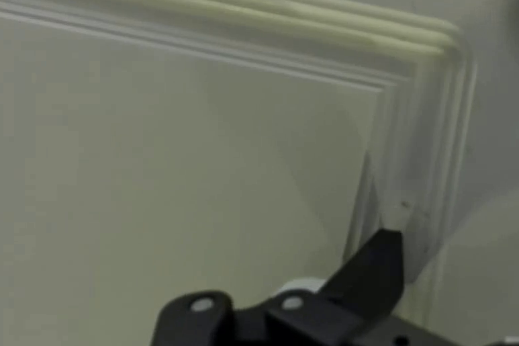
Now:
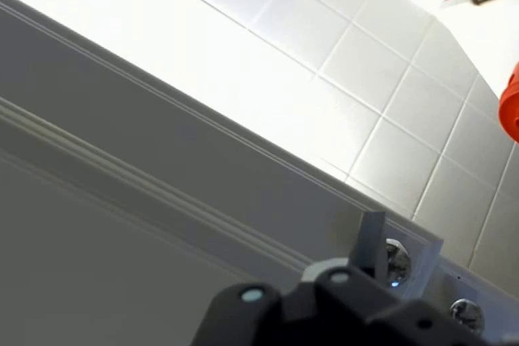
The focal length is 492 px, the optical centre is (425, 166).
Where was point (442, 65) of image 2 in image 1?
out of view
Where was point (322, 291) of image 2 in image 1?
on the gripper
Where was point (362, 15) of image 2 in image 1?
out of view
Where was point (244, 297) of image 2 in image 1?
on the gripper
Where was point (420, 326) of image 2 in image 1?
on the gripper
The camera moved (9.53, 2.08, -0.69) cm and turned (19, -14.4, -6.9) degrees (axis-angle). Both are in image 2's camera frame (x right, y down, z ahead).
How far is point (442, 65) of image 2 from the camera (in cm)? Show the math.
In image 1: out of view, so can't triangulate
Depth by eye: about 86.2 cm
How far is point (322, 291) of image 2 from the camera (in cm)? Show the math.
In image 1: it moves with the camera, so can't triangulate
Depth by eye: about 11.2 cm
